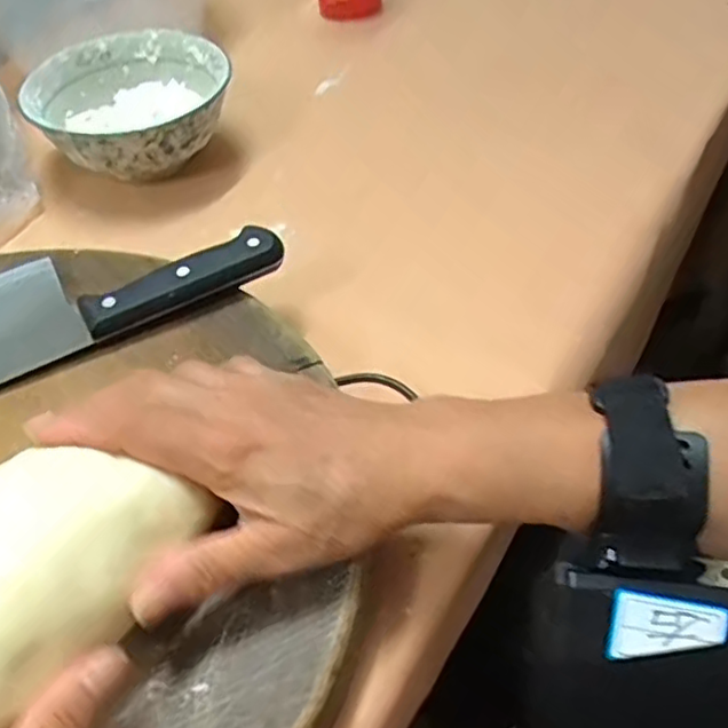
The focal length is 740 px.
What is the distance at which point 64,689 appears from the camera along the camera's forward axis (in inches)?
9.01

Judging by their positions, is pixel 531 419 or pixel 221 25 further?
pixel 221 25

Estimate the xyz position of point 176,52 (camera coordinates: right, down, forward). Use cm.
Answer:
(-14.6, -24.3, 57.6)

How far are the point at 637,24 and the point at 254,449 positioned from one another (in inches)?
22.78

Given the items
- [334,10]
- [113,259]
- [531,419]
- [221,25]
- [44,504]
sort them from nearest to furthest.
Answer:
[44,504] < [531,419] < [113,259] < [334,10] < [221,25]

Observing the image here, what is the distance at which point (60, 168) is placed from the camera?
557mm

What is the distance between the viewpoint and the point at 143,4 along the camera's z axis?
0.720 m

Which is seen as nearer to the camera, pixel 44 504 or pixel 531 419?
pixel 44 504

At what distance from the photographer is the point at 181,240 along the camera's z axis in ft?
1.713

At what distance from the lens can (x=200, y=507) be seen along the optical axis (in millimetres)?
273

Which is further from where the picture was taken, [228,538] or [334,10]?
[334,10]

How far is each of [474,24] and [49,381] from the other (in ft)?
2.067

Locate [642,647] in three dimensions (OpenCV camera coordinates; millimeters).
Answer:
(99, 100, 261)

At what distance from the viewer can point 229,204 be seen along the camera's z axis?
53.2 cm

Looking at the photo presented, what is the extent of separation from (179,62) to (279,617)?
0.459 m

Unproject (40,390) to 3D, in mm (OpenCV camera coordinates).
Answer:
(-160, 13, 362)

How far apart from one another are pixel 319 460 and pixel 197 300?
157mm

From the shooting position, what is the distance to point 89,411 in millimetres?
282

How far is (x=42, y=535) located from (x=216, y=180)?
13.90 inches

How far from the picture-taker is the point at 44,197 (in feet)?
1.787

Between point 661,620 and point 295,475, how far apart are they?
140 mm

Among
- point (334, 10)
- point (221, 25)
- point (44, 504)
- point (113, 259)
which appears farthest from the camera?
point (221, 25)

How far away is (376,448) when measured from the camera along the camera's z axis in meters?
0.277
